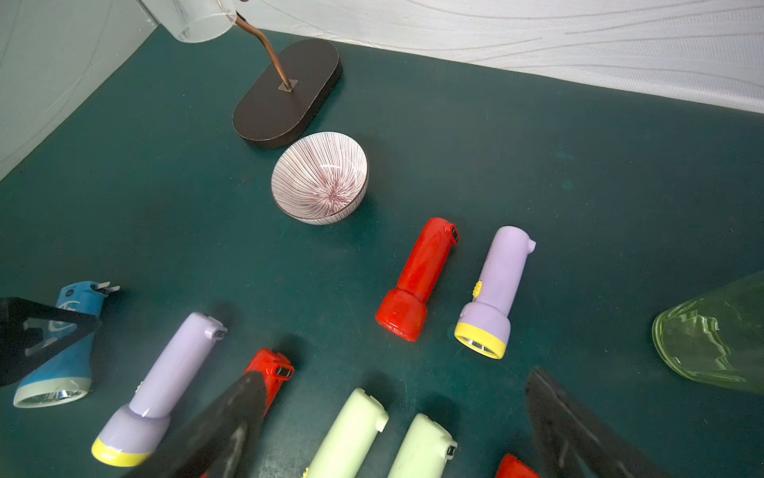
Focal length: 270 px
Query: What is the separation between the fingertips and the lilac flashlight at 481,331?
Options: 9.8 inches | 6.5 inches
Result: 6.5 inches
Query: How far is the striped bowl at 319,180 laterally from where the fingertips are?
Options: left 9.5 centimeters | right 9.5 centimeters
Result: left 9.5 centimeters
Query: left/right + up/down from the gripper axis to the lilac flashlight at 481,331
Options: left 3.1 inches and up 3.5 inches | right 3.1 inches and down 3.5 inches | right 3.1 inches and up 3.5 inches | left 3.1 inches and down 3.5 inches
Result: right 3.1 inches and down 3.5 inches
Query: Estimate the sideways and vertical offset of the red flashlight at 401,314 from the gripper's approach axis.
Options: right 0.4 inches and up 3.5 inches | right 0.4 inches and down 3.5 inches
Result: right 0.4 inches and down 3.5 inches
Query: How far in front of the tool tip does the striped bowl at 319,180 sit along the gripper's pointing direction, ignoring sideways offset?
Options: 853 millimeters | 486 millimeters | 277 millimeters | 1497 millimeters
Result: 277 millimeters
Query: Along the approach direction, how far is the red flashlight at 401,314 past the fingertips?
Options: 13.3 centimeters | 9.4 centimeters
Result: 13.3 centimeters
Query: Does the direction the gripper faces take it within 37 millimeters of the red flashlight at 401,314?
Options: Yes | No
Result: No
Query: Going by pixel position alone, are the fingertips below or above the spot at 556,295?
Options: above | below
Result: below
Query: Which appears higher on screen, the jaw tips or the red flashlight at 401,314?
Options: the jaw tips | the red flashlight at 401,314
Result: the red flashlight at 401,314
